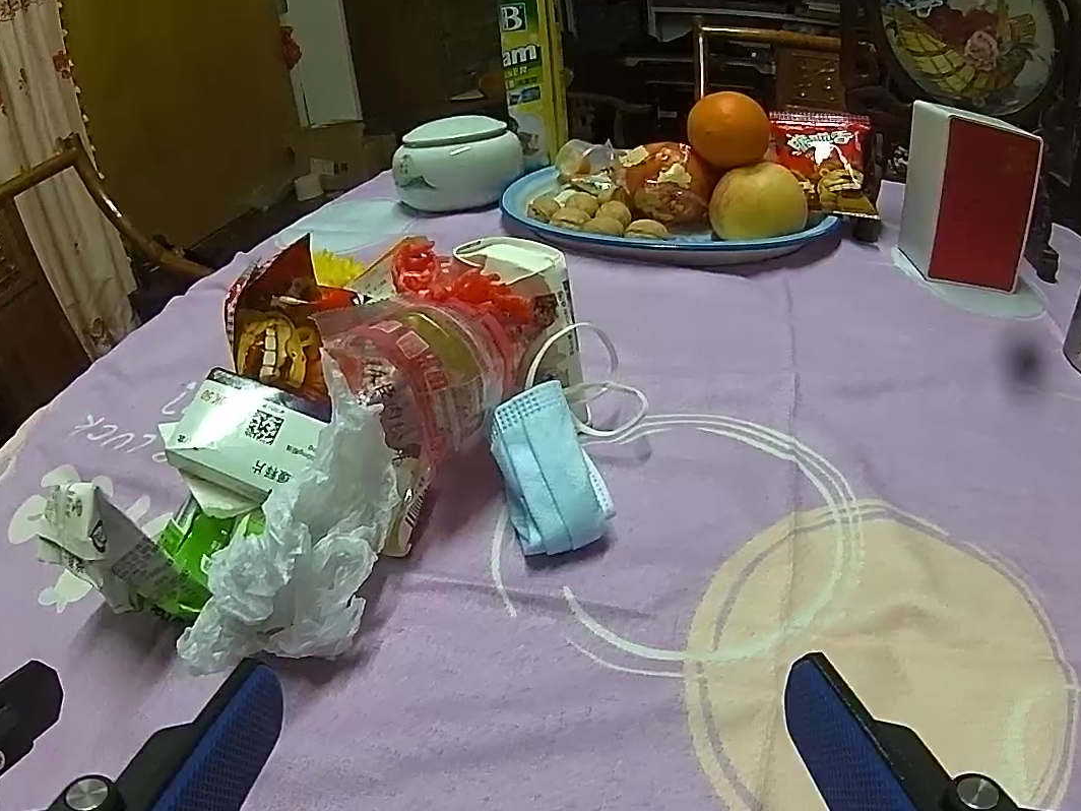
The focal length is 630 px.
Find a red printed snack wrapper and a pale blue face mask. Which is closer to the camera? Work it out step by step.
Red printed snack wrapper: at (274, 329), depth ≈ 26.2 cm
Pale blue face mask: at (549, 477), depth ≈ 23.2 cm
Depths: 23.2 < 26.2
Closer: pale blue face mask
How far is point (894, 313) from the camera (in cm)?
37.5
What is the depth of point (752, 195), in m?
0.42
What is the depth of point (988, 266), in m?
0.40
